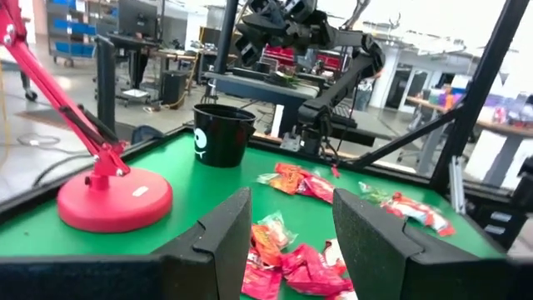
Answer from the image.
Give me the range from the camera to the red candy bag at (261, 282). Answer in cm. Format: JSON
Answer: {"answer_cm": 30.4}
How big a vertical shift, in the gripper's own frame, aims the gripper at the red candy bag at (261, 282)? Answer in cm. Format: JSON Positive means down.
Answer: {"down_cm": 18.7}
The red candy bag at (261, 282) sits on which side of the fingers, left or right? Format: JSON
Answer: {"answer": "left"}
